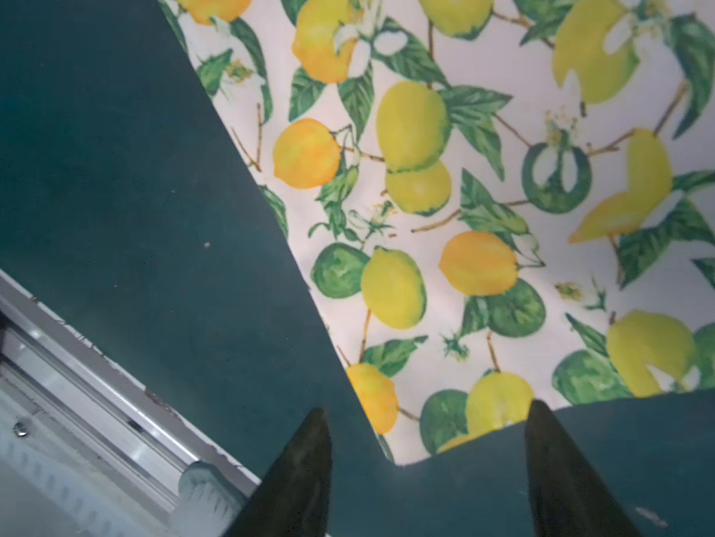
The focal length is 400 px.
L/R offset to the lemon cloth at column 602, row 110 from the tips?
2.0 in to the right
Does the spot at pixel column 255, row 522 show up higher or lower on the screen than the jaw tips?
lower
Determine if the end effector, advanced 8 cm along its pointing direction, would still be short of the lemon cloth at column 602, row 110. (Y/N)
N
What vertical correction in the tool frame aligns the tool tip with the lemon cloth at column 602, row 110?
2.5 in up
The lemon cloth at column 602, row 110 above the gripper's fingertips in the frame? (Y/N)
Y
